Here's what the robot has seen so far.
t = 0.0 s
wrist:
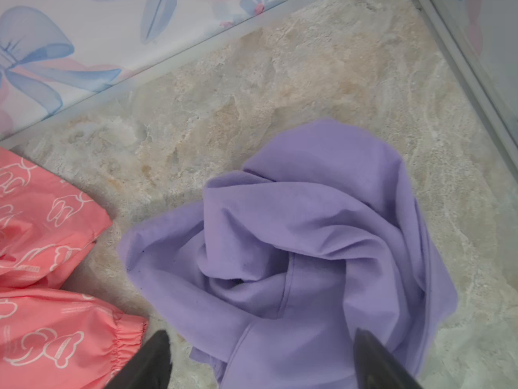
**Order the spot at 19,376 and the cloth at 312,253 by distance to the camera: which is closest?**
The closer one is the cloth at 312,253.

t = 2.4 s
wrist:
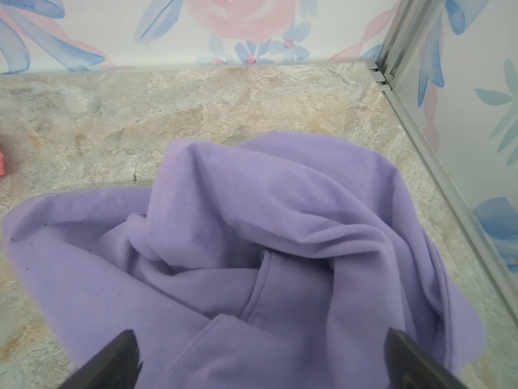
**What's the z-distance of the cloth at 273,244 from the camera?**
About 154 millimeters from the camera.

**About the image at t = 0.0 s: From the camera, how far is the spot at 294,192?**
Looks like 205 millimeters.

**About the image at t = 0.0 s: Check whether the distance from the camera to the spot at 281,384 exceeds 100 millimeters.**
yep

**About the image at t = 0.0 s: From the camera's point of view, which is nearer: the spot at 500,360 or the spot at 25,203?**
The nearer one is the spot at 500,360.

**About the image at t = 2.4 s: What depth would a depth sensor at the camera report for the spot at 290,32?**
Around 366 millimeters.

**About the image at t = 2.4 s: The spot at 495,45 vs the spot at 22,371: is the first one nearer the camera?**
nope

